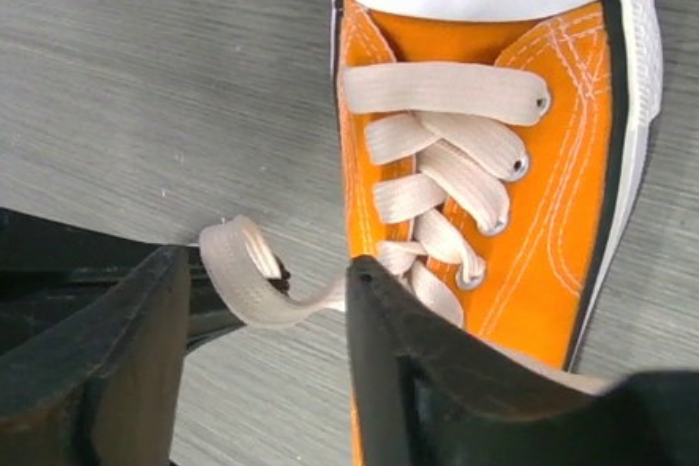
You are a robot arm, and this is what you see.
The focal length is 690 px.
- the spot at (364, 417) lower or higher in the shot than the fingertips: Lower.
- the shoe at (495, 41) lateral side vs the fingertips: Right.
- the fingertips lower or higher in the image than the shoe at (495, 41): Lower.
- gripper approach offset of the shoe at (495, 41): 5.1 cm.
